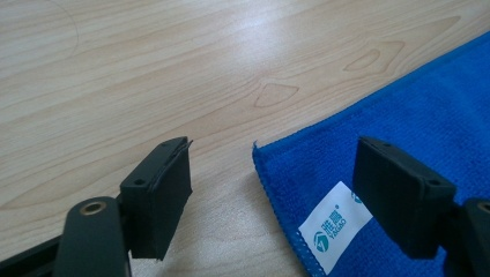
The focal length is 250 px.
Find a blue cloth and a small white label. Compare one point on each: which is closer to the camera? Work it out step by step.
Blue cloth: at (425, 113), depth ≈ 15.0 cm
Small white label: at (339, 216), depth ≈ 11.5 cm
Compare the depths: 11.5 < 15.0
Closer to the camera: small white label
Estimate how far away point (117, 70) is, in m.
0.151
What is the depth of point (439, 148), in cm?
13.7
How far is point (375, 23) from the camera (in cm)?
19.4
